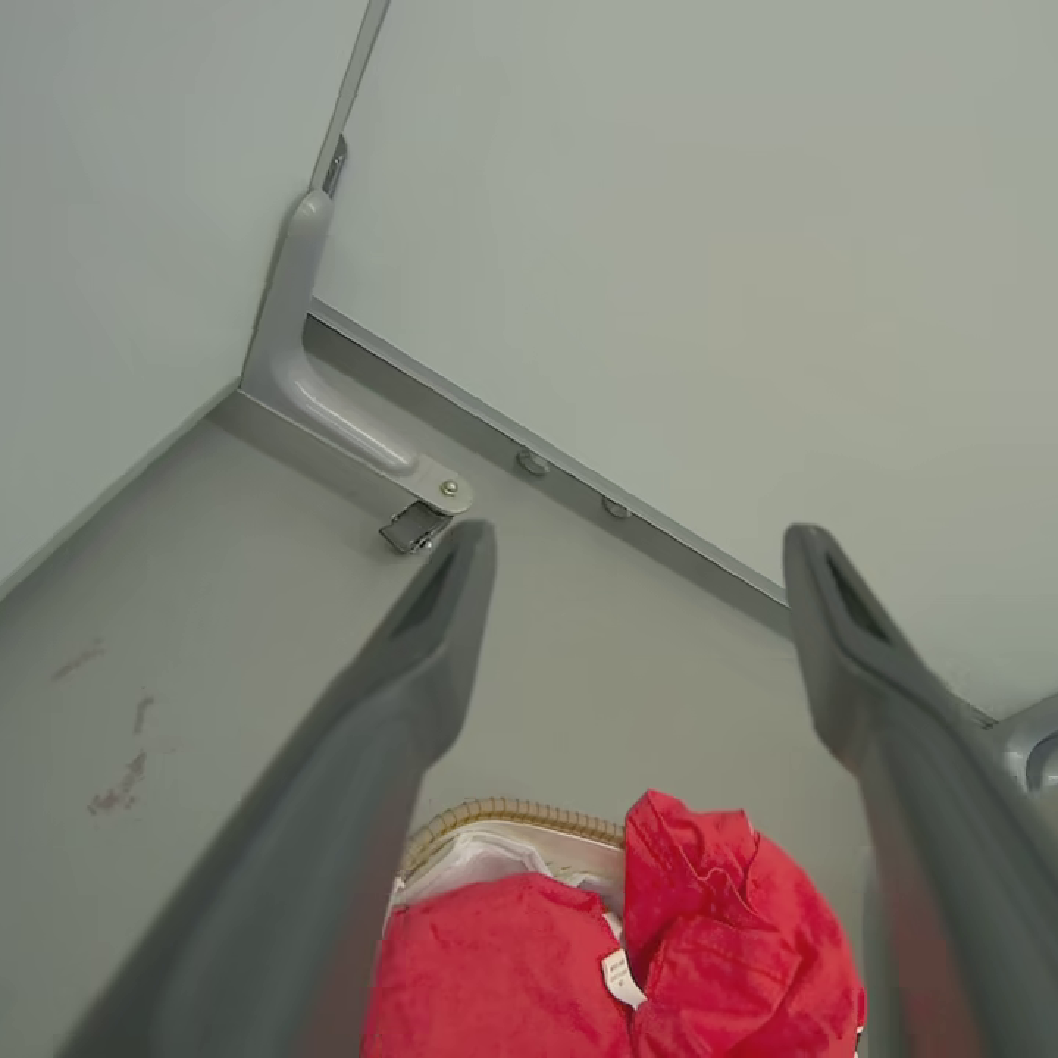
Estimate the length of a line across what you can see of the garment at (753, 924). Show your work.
Actual size ≈ 13.5 cm
Opposite edges: (625, 924), (838, 924)
Apparent size = 838 - 625 = 213 px
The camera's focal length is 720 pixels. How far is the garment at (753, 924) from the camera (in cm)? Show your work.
Depth = focal length · actual size / apparent size = 720 · 13.5 / 213 = 45.6 cm
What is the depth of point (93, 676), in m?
0.464
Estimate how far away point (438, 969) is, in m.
0.350
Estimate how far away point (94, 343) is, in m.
0.349
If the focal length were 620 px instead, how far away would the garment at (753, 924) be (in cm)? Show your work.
Depth = focal length · actual size / apparent size = 620 · 13.5 / 213 = 39.3 cm
